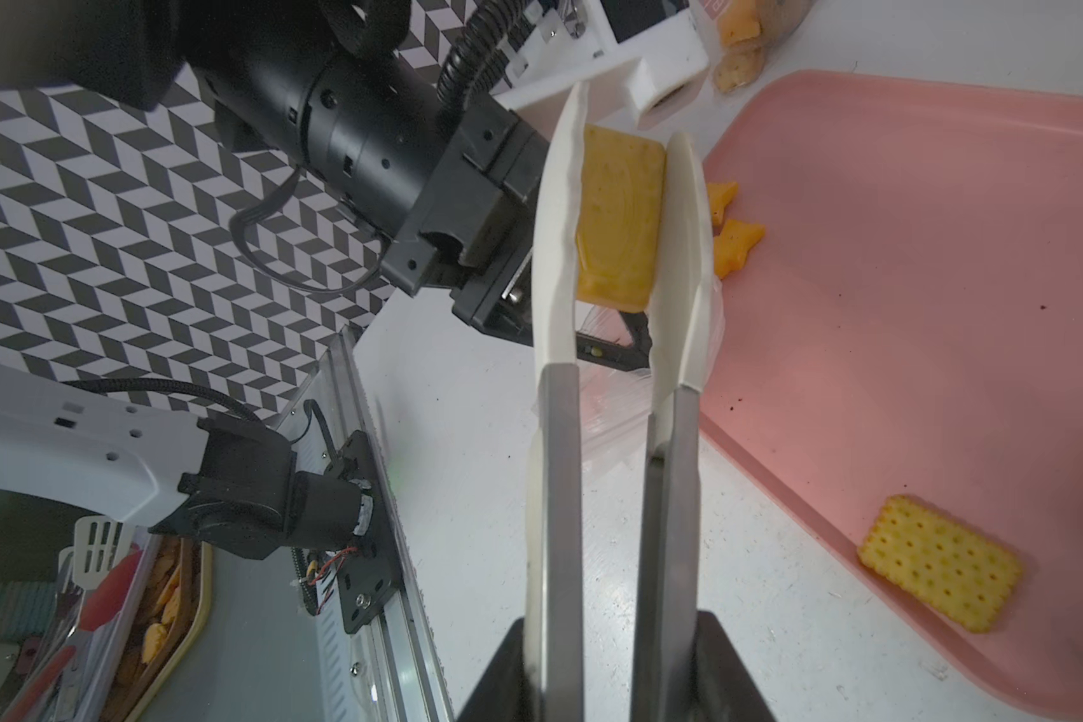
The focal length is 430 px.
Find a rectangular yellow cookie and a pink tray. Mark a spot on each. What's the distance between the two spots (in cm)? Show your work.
Rectangular yellow cookie: pixel (948, 565), depth ≈ 16.4 cm
Pink tray: pixel (944, 356), depth ≈ 19.7 cm
Offset in the image plane ≈ 8.2 cm
Depth offset = 19.7 - 16.4 = 3.3 cm
Total distance = √(offset in the image plane² + depth offset²) = √(8.2² + 3.3²) = 8.8 cm
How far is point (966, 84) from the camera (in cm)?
23.6
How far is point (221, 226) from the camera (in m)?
0.487
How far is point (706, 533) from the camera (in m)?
0.228
